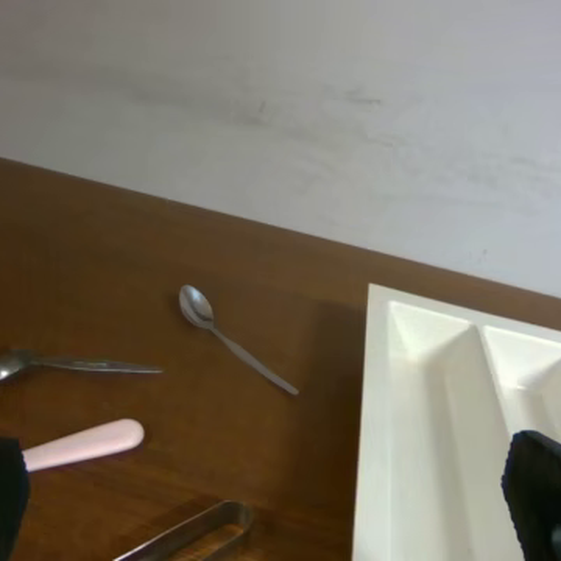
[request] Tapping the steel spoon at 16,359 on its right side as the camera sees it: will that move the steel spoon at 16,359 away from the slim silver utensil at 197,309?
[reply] yes
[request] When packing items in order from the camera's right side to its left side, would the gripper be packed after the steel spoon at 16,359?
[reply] no
